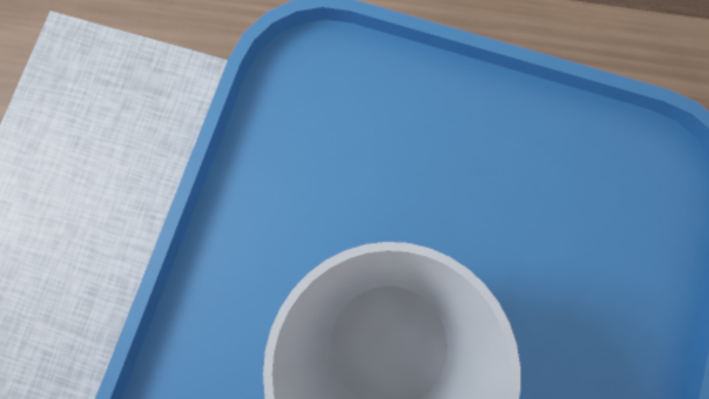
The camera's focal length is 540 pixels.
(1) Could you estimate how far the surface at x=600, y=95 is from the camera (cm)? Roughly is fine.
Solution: 27 centimetres.
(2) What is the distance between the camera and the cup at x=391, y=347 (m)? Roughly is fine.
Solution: 0.25 metres.
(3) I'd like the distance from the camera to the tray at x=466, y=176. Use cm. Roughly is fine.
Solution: 27 centimetres.
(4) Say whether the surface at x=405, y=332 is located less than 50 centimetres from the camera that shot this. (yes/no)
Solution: Yes.
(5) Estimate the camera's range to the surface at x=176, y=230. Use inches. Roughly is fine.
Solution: 10 inches.
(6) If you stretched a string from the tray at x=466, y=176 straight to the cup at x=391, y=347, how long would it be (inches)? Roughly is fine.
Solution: 4 inches.
